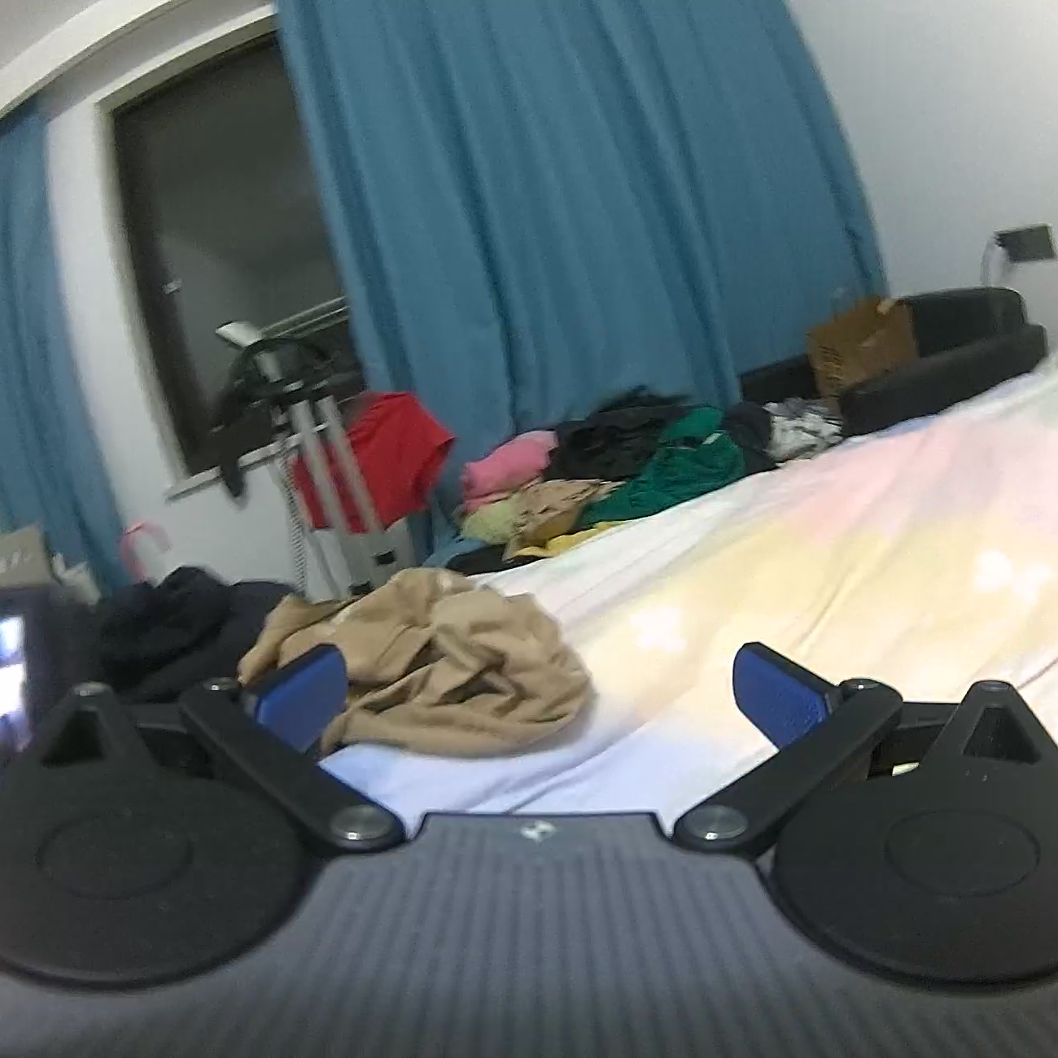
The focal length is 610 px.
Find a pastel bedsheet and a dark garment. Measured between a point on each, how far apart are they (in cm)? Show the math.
Pastel bedsheet: pixel (998, 538), depth ≈ 39.1 cm
Dark garment: pixel (609, 446), depth ≈ 140.3 cm
Difference in the image plane ≈ 27.3 cm
Depth difference = 140.3 - 39.1 = 101.2 cm
Distance = sqrt(difference in the image plane^2 + depth difference^2) = sqrt(27.3^2 + 101.2^2) = 104.8 cm
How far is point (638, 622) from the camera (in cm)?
44.0
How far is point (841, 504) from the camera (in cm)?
55.0
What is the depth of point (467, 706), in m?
0.37
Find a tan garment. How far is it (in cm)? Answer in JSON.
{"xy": [456, 670], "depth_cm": 38.0}
